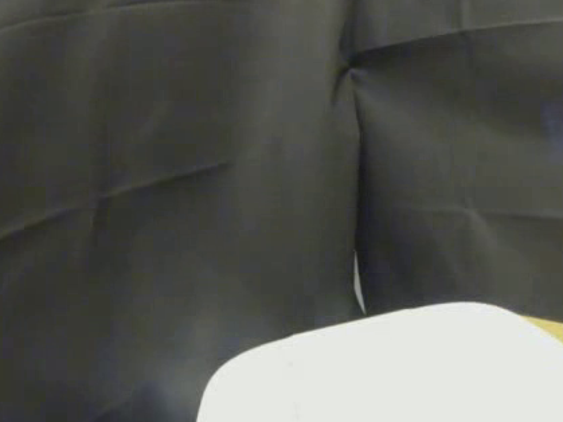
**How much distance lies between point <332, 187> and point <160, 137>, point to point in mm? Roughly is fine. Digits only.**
393

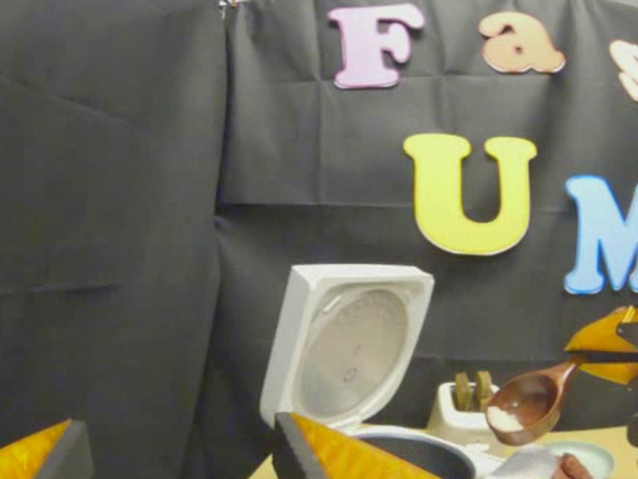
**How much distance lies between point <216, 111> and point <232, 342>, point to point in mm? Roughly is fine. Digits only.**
772

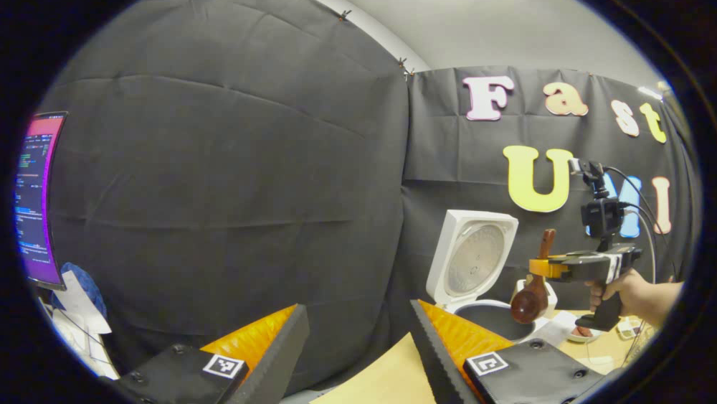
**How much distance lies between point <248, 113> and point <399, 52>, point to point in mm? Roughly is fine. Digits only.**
2691

